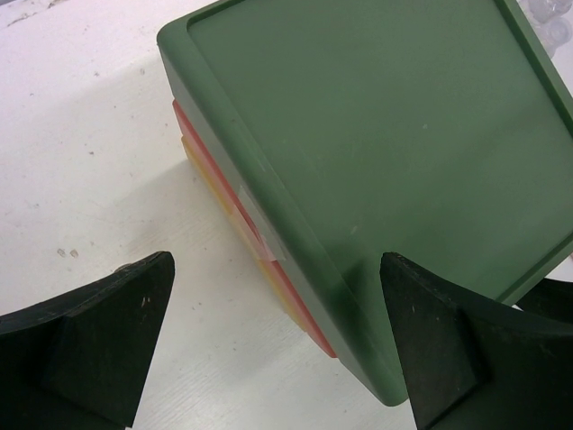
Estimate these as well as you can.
Input: Would you say the spot at x=525, y=160 or the spot at x=366, y=293 is farther from the camera?
Output: spot at x=525, y=160
Input: From the viewpoint of this shot, is the spot at x=371, y=347 under 10 cm away? True or false?
Output: False.
Input: Camera distance of the spot at x=562, y=60? [cm]
Output: 48.2
Input: What's the depth to the spot at x=318, y=283? [cm]
Output: 15.6
Input: i need the depth for the spot at x=298, y=335
[cm]
Output: 37.0
Input: i need the depth for the spot at x=39, y=125
[cm]
Output: 33.9
Input: How far is the spot at x=562, y=60 away from the spot at x=366, y=293? [cm]
Output: 53.4
